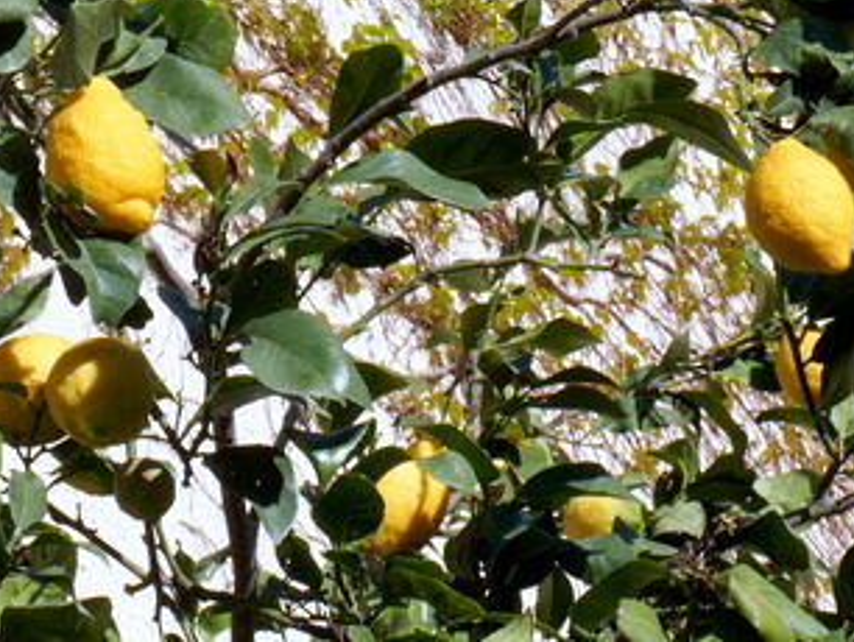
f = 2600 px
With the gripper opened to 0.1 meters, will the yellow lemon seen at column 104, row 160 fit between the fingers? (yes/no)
yes
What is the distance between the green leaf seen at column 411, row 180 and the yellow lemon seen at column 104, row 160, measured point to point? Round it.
approximately 0.2 meters
